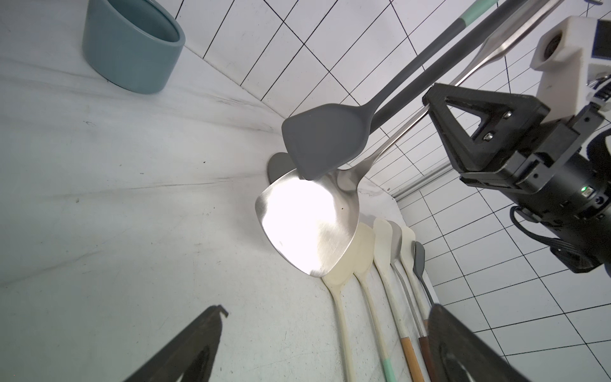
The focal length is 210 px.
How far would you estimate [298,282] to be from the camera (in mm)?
289

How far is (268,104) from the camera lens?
1.644 ft

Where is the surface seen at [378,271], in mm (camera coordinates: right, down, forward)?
(135, 159, 463)

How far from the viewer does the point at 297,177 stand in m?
0.234

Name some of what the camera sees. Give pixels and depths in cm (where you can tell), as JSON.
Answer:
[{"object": "steel spatula", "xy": [307, 225], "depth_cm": 24.4}, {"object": "grey spatula", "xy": [323, 139]}]

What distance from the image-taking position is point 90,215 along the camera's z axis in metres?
0.165

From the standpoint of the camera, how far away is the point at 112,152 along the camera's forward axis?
19.7cm

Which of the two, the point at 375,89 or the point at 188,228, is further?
the point at 375,89

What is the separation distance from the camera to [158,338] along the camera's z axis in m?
0.161

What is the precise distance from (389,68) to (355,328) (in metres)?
0.503

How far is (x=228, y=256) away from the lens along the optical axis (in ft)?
0.762

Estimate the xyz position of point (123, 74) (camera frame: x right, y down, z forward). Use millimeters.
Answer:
(-201, -115, 223)

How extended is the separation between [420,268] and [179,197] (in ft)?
2.095

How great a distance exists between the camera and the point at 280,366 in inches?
8.59

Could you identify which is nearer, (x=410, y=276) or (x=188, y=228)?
(x=188, y=228)

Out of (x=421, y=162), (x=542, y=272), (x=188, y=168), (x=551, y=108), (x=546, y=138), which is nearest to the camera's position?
(x=546, y=138)

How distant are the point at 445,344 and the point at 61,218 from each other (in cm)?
24.3

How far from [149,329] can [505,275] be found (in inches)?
31.76
